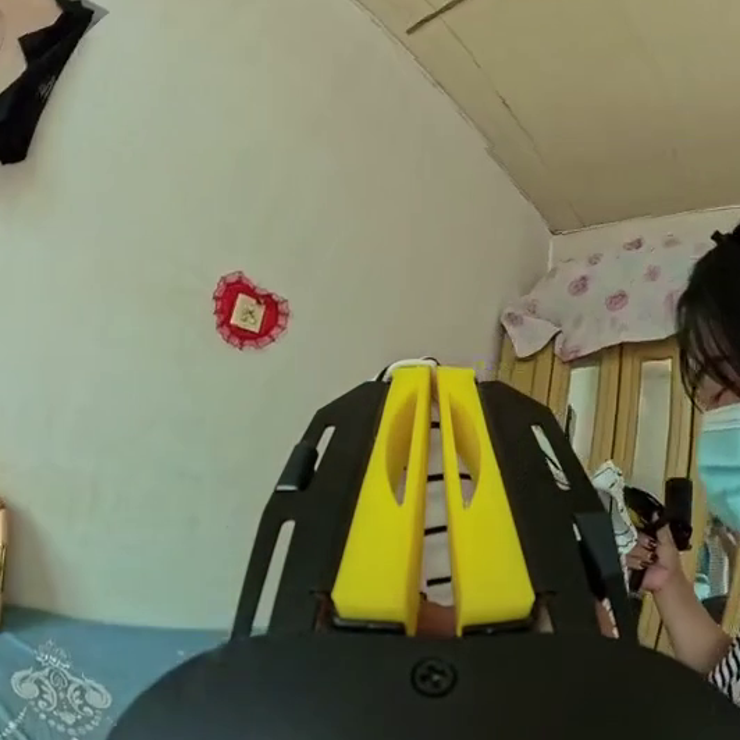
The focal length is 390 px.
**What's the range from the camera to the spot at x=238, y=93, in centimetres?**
136.5 cm

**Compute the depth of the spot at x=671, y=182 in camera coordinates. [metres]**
1.832 m

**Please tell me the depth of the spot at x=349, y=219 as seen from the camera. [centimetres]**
172.0 cm

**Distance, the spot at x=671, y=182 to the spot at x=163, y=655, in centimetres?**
346.8 cm

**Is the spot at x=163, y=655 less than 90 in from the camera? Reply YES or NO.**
YES

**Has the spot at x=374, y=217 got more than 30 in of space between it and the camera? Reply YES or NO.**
YES

